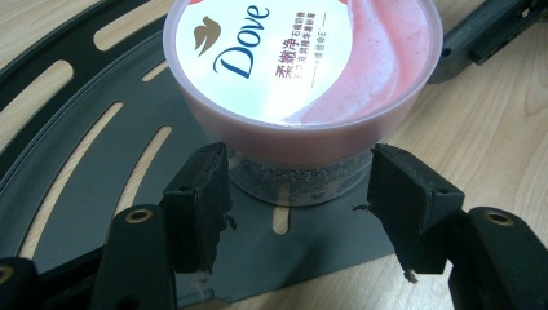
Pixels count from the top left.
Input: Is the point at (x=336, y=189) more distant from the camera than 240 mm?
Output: no
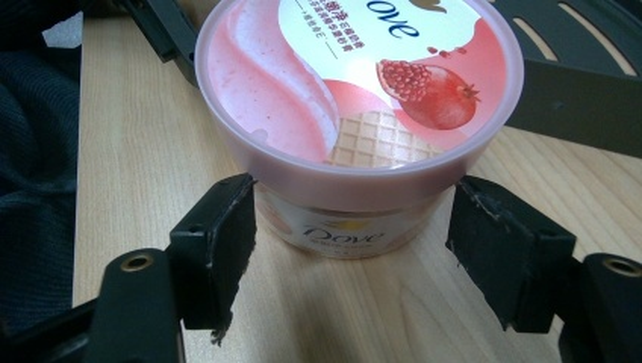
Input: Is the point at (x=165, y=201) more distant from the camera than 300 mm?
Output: no
